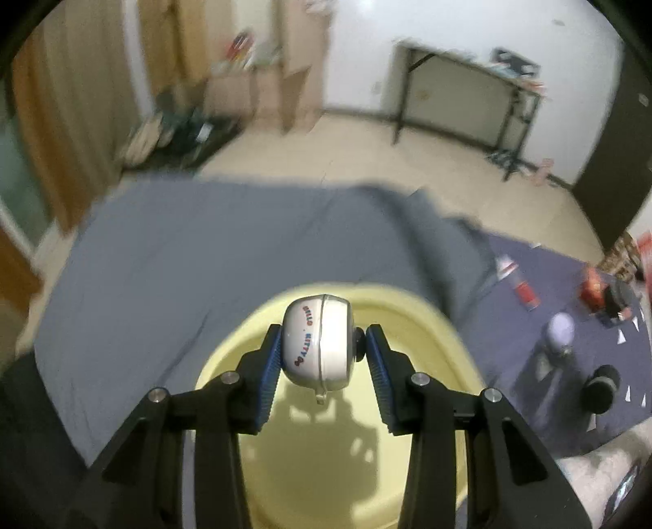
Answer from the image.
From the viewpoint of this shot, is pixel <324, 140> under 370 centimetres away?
yes
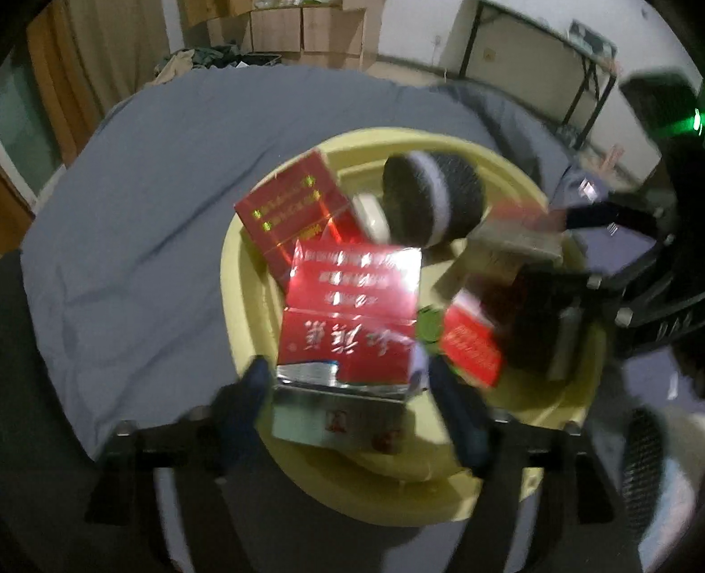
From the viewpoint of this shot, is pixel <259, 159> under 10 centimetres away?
no
